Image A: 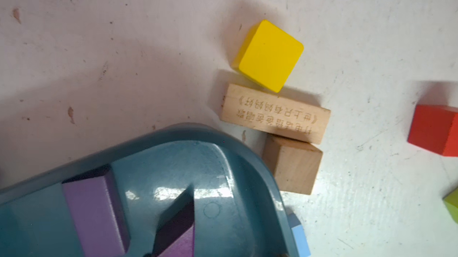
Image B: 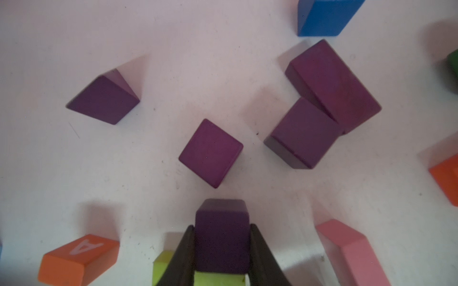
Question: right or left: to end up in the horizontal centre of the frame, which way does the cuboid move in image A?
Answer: Right.

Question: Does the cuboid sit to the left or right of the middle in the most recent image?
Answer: Right.

